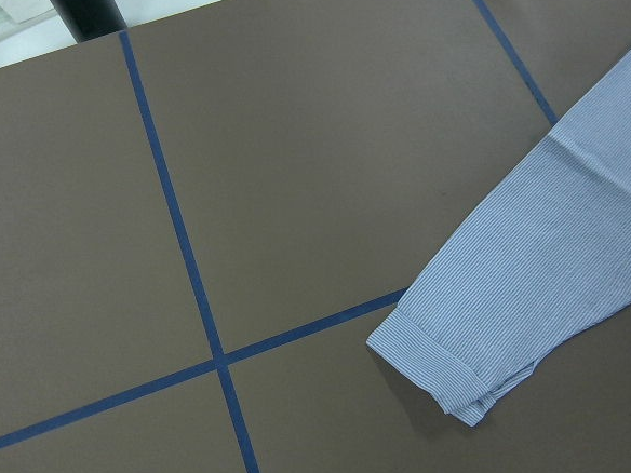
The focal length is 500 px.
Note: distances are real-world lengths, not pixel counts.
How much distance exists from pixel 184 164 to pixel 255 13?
20.8 centimetres

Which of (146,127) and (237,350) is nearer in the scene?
(237,350)

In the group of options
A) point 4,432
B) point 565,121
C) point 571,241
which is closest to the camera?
point 4,432

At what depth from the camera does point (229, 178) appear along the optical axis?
515 millimetres

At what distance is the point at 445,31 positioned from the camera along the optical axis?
575 mm

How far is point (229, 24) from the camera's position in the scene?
1.915 feet

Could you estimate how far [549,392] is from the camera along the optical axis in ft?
1.44

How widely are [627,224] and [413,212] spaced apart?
8.09 inches

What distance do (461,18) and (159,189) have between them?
389 mm

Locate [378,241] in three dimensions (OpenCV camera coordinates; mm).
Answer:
(61, 5, 489)

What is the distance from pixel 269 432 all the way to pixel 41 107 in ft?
1.39

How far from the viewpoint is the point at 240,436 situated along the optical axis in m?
0.43

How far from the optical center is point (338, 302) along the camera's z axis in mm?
469

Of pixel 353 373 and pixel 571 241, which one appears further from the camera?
pixel 571 241

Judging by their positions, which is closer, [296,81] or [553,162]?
[553,162]

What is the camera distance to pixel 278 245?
0.49 m

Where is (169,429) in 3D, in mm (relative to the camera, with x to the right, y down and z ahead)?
(-127, 168, 431)

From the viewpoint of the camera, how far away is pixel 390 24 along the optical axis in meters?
0.58

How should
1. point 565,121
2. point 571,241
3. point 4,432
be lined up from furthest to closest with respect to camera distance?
point 565,121, point 571,241, point 4,432

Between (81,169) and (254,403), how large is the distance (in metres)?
0.30

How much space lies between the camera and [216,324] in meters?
0.46

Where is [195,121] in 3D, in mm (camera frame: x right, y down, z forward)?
(-129, -123, 539)

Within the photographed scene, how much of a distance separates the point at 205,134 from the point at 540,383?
0.40 m
